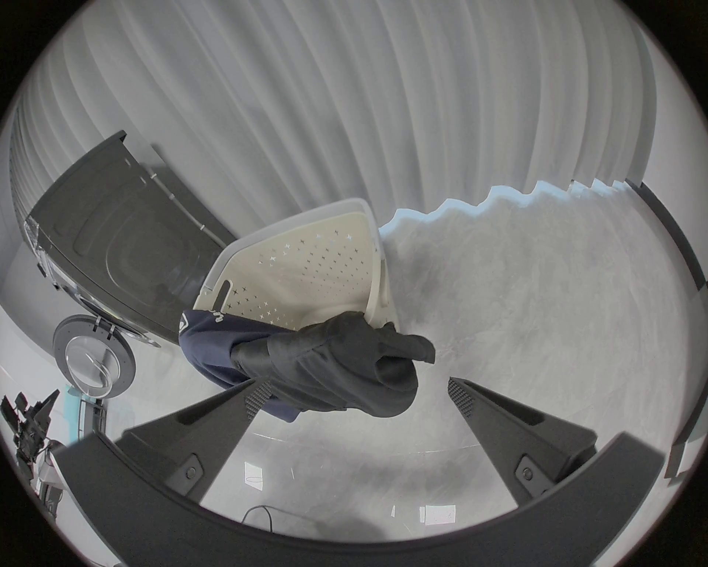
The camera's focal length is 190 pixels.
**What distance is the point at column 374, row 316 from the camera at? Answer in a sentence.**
Seen from the camera, the point at column 374, row 316 lies at a depth of 7.2 in.

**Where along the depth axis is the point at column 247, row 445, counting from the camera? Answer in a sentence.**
Relative to the camera, the point at column 247, row 445 sits at a depth of 17.9 in.

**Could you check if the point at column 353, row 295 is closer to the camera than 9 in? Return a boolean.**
false

